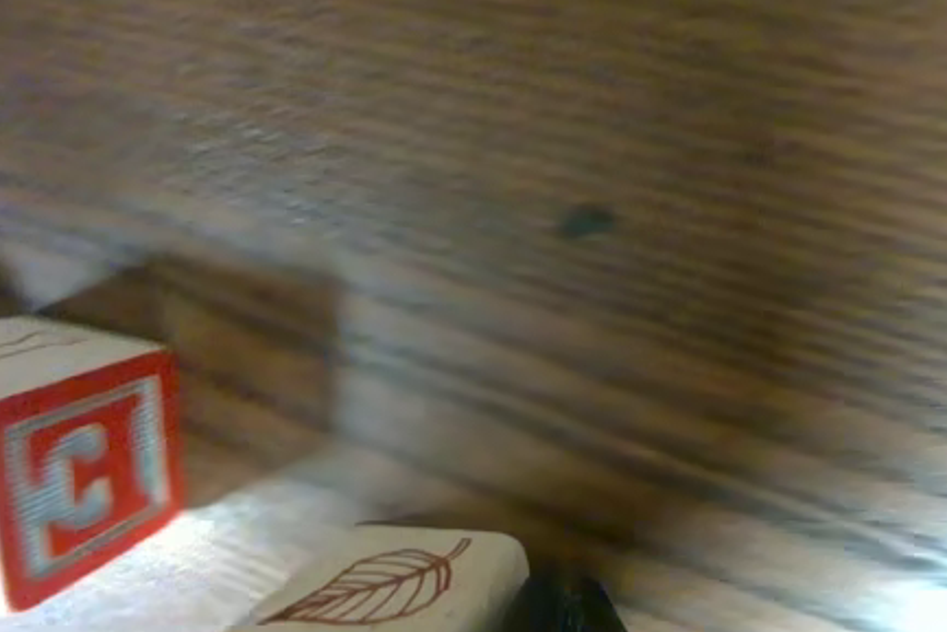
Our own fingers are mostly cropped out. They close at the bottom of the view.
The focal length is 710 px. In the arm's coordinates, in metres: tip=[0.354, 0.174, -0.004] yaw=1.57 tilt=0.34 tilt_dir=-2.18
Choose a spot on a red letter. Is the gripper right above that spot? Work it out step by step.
Red letter: at (25, 486)
Where the gripper would land: (566, 593)
Error right in the picture ≈ -0.065 m
Error up in the picture ≈ 0.018 m
Picture right, in the arm's axes = (cos(yaw), sin(yaw)) = (cos(1.57), sin(1.57)) = (0.001, 1.000)
Picture up, in the arm's axes = (-sin(yaw), cos(yaw)) = (-1.000, 0.001)
Move = error right * picture right + error up * picture up = -0.065 * (0.001, 1.000) + 0.018 * (-1.000, 0.001) = (-0.018, -0.065) m
Goal = tip + move = (0.354, 0.174) + (-0.018, -0.065) = (0.336, 0.109) m
Length of the move = sqrt((-0.018)^2 + (-0.065)^2) = 0.067 m
Lined up (within 0.02 m)? 0.067 >= 0.02, so no
